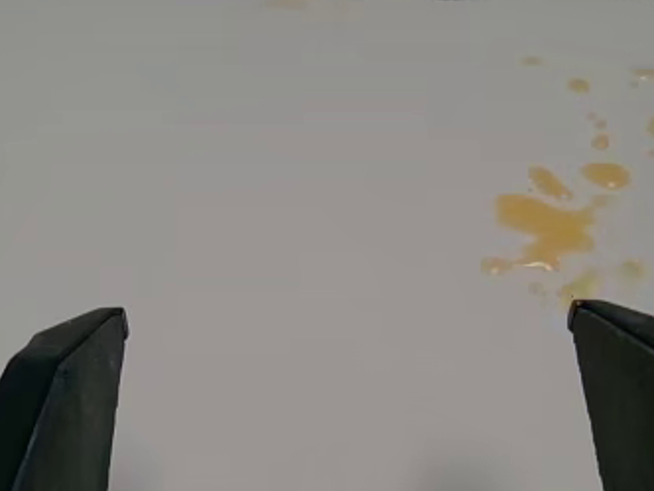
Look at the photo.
Along the camera's depth axis, how much farther is the surface at [586, 470] than the surface at [38, 464]?
10.0 cm
Guess how far the surface at [85, 367] is from the lens.
10.1 cm
What's the camera depth reading for the surface at [613, 474]?
11.0 cm
Measure the surface at [613, 474] to the surface at [85, 367], straight line.
7.5 cm
Does the surface at [42, 413] appear closer to the camera than the surface at [613, 336] in this picture?
yes
